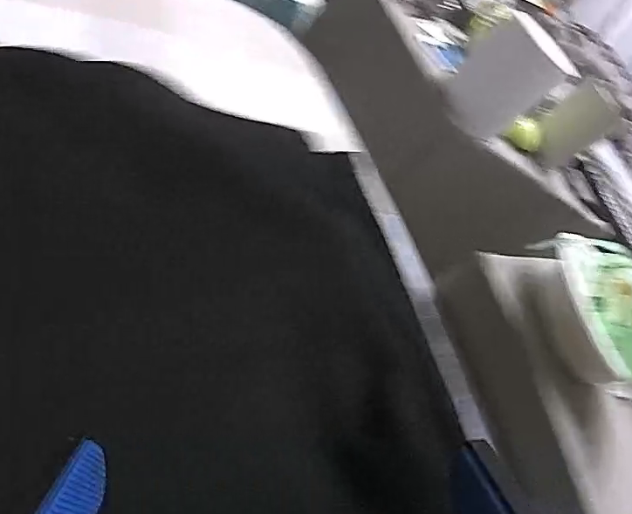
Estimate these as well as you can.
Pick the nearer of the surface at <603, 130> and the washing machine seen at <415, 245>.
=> I can't find the washing machine in this picture.
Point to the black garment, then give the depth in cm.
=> <169, 311>, 24.8 cm
